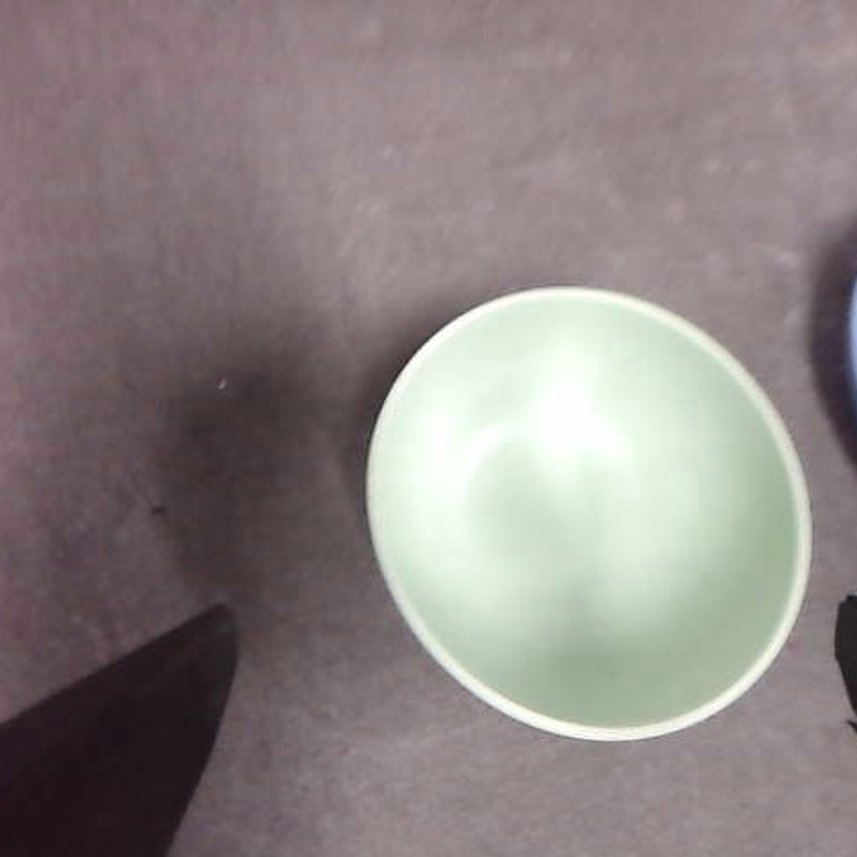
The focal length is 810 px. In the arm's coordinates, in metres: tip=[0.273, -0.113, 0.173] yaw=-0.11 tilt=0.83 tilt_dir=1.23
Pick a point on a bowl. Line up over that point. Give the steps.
Bowl: pixel (590, 509)
Where the gripper would land: (429, 724)
Gap right in the picture ≈ 0.052 m
Gap up in the picture ≈ 0.073 m
Picture right, in the arm's axes = (cos(yaw), sin(yaw)) = (cos(-0.11), sin(-0.11)) = (0.994, -0.110)
Picture up, in the arm's axes = (-sin(yaw), cos(yaw)) = (0.110, 0.994)
Move = gap right × picture right + gap up × picture up = 0.052 × (0.994, -0.110) + 0.073 × (0.110, 0.994) = (0.060, 0.067) m
Goal = tip + move = (0.273, -0.113) + (0.060, 0.067) = (0.333, -0.046) m
Length of the move = √(0.060² + 0.067²) = 0.090 m
Already lined up (within 0.02 m)? 0.090 ≥ 0.02, so no
